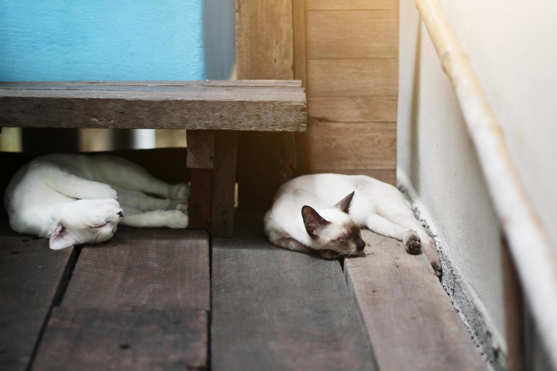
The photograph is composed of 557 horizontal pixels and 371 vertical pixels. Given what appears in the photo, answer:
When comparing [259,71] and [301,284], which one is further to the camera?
[259,71]

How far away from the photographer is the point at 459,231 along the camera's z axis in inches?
85.5

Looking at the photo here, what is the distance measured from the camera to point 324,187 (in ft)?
9.75

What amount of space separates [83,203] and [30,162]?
2.05 ft

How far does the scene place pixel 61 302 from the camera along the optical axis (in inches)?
74.1

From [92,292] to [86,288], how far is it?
4 centimetres

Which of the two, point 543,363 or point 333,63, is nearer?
point 543,363

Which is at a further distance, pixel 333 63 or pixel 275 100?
pixel 333 63

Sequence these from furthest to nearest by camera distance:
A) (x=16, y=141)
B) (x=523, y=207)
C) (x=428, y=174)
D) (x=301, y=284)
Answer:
(x=16, y=141) > (x=428, y=174) > (x=301, y=284) > (x=523, y=207)

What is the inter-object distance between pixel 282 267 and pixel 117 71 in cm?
185

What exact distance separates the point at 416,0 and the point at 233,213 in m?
1.48

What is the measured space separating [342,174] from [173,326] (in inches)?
73.6

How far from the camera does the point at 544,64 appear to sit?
1330 mm

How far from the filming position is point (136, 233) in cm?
261

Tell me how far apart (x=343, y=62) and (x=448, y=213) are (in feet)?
4.44

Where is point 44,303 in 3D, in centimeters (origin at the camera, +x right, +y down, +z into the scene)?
(-88, 44, 184)

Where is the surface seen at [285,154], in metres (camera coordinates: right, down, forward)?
(0.04, -0.21, 3.25)

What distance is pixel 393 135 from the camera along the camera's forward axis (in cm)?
330

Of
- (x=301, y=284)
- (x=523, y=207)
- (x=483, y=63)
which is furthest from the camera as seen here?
(x=301, y=284)

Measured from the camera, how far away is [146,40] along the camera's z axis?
3234 mm

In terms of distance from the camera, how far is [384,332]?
1707 millimetres

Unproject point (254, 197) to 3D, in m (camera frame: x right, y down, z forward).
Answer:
(-0.16, 0.08, 3.34)

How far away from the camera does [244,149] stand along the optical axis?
326 centimetres
